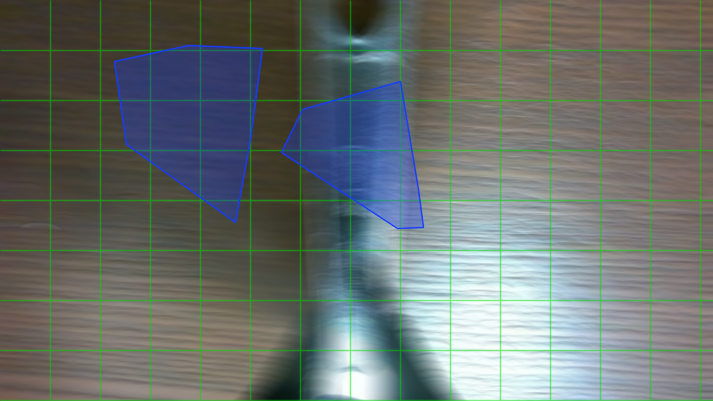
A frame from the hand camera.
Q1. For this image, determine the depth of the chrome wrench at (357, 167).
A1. 77 millimetres

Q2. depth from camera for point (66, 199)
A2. 88 millimetres

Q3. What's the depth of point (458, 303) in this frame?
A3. 98 millimetres

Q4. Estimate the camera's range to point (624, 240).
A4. 92 millimetres

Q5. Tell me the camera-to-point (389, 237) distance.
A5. 87 millimetres

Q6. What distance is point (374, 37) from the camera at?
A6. 69 millimetres

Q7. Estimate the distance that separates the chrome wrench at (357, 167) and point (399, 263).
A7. 31 millimetres

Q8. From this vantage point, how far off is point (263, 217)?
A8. 90 millimetres

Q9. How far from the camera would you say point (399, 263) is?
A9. 94 millimetres

